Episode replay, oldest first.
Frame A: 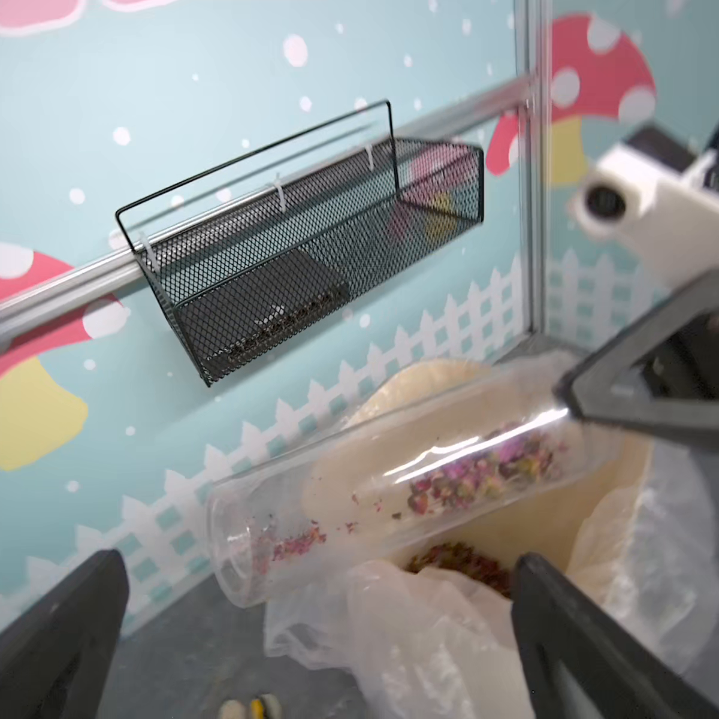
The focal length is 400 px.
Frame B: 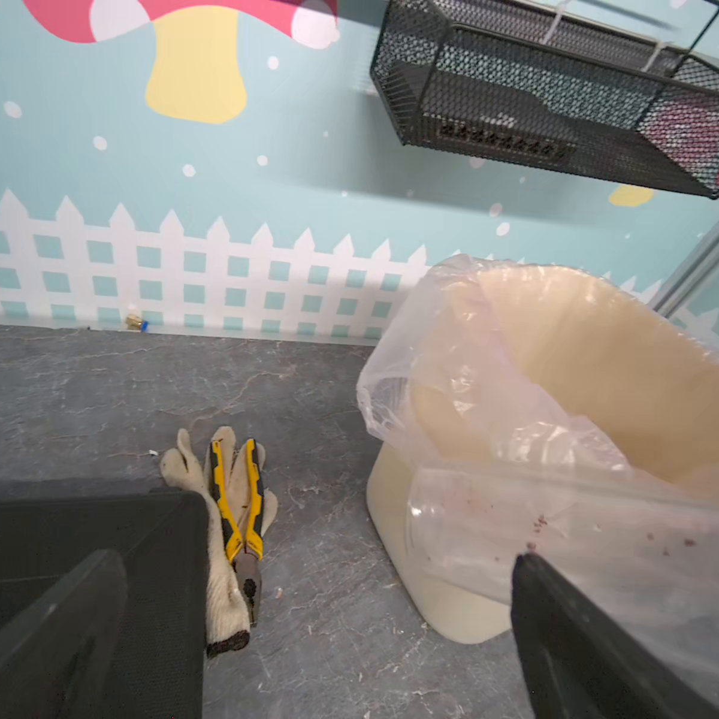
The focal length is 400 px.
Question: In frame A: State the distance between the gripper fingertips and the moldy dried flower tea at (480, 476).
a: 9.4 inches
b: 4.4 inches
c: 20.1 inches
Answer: b

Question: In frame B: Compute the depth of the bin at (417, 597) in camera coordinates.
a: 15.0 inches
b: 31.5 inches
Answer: a

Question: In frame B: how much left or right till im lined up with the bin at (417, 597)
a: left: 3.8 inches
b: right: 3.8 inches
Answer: b

